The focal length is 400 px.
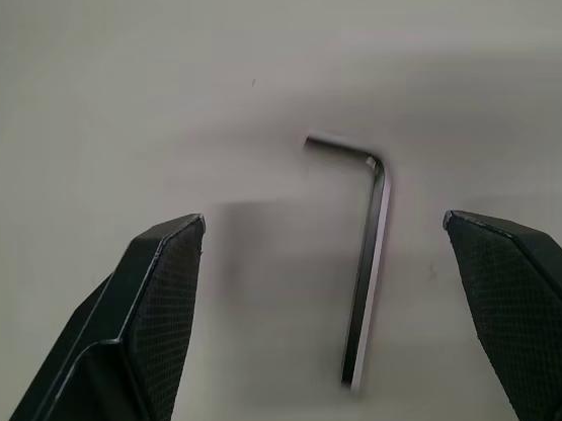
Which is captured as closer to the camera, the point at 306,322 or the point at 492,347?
the point at 492,347

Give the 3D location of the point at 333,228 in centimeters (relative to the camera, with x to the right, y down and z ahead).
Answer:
(1.5, 0.5, 11.5)

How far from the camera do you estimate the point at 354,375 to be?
0.104 m

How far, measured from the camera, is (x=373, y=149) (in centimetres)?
11.7

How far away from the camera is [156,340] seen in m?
0.067

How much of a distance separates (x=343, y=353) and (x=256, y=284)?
30 millimetres

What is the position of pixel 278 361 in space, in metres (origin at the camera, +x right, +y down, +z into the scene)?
(0.000, 0.040, 0.106)

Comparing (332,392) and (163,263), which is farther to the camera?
(332,392)

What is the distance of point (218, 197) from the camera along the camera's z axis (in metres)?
0.118

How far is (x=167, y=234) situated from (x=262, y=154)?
0.050m

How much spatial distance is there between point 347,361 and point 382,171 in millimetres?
53

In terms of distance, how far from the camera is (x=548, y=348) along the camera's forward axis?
6.4cm

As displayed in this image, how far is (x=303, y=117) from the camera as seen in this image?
0.120 meters

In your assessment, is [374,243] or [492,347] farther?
[374,243]

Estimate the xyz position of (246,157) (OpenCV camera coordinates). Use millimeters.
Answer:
(-10, -16, 119)

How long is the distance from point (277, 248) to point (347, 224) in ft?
0.069

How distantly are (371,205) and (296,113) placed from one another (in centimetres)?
3.5

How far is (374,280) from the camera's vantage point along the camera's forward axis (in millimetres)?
110

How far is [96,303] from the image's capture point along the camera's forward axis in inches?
2.48

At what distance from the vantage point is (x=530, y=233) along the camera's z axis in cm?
7.5

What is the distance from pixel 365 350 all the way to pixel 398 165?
5.2 centimetres
